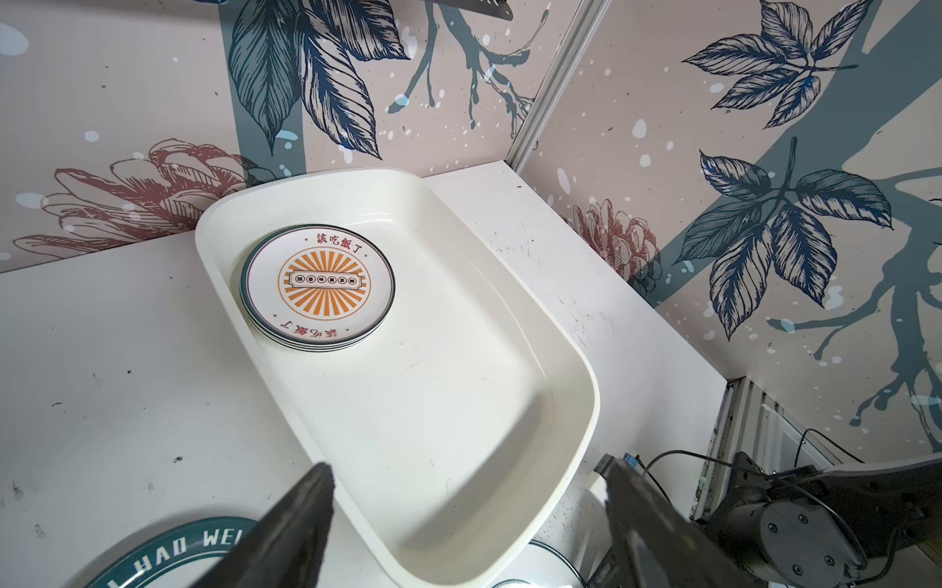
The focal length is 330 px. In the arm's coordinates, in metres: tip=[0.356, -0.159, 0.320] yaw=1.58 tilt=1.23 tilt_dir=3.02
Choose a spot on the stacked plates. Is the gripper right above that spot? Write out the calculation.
Stacked plates: at (310, 346)
Where the gripper would land: (352, 570)
Gap right in the image ≈ -0.091 m
Gap up in the image ≈ 0.184 m
Image right, in the arm's axes = (cos(yaw), sin(yaw)) = (cos(1.58), sin(1.58)) = (-0.009, 1.000)
Image up, in the arm's axes = (-sin(yaw), cos(yaw)) = (-1.000, -0.009)
Move = gap right × image right + gap up × image up = -0.091 × (-0.009, 1.000) + 0.184 × (-1.000, -0.009) = (-0.183, -0.093) m
Target = tip + move = (0.356, -0.159) + (-0.183, -0.093) = (0.173, -0.252) m
Distance to move = √((-0.183)² + (-0.093)²) = 0.205 m
Lined up (within 0.02 m)? 0.205 ≥ 0.02, so no
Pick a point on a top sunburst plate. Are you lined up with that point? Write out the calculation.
Top sunburst plate: at (317, 282)
Where the gripper would land: (352, 570)
Gap right in the image ≈ -0.109 m
Gap up in the image ≈ 0.274 m
Image right, in the arm's axes = (cos(yaw), sin(yaw)) = (cos(1.58), sin(1.58)) = (-0.009, 1.000)
Image up, in the arm's axes = (-sin(yaw), cos(yaw)) = (-1.000, -0.009)
Move = gap right × image right + gap up × image up = -0.109 × (-0.009, 1.000) + 0.274 × (-1.000, -0.009) = (-0.273, -0.111) m
Target = tip + move = (0.356, -0.159) + (-0.273, -0.111) = (0.083, -0.270) m
Distance to move = √((-0.273)² + (-0.111)²) = 0.295 m
Lined up (within 0.02 m)? 0.295 ≥ 0.02, so no
